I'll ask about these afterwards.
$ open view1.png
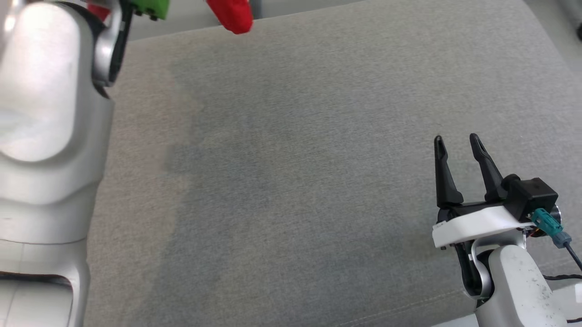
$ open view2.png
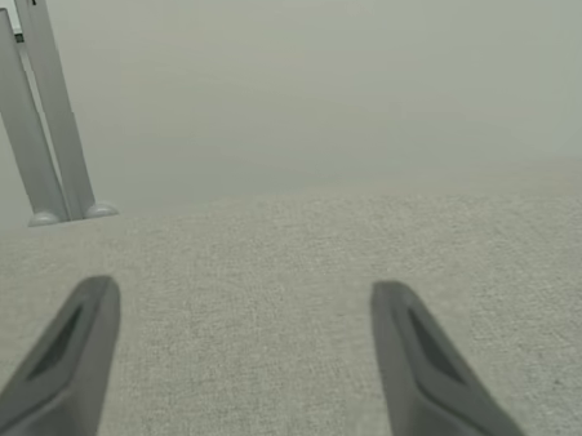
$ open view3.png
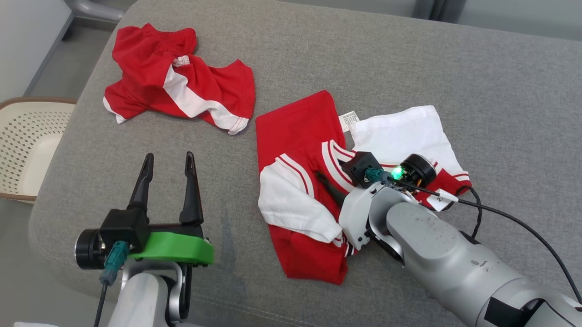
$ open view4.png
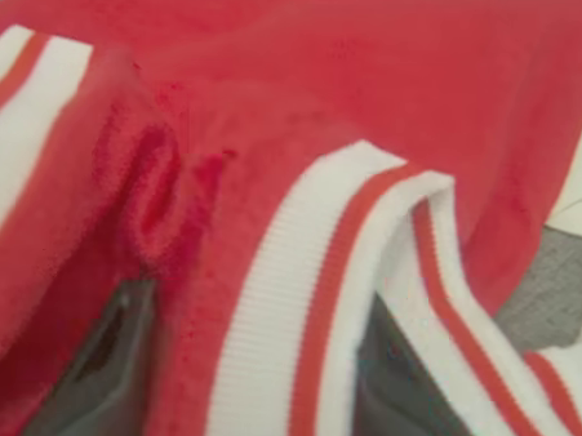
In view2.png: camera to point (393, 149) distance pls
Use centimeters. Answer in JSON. {"result_cm": 74.2}
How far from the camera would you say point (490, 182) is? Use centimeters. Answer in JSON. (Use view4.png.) {"result_cm": 13.1}
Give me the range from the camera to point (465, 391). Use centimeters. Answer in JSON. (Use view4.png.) {"result_cm": 9.0}
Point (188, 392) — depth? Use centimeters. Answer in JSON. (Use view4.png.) {"result_cm": 8.6}
